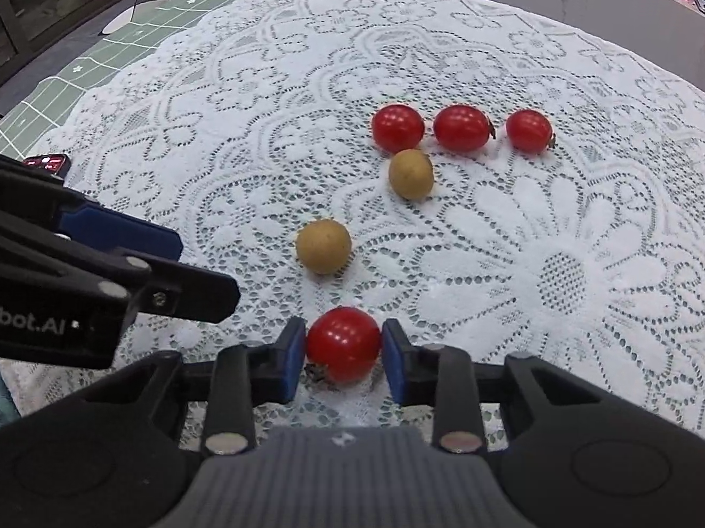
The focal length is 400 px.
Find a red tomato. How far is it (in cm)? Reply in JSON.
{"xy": [343, 340], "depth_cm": 13.9}
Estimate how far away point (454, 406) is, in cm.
6.9
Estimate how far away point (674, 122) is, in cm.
25.5
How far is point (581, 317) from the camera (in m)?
0.171
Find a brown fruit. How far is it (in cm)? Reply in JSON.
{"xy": [322, 244], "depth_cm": 18.5}
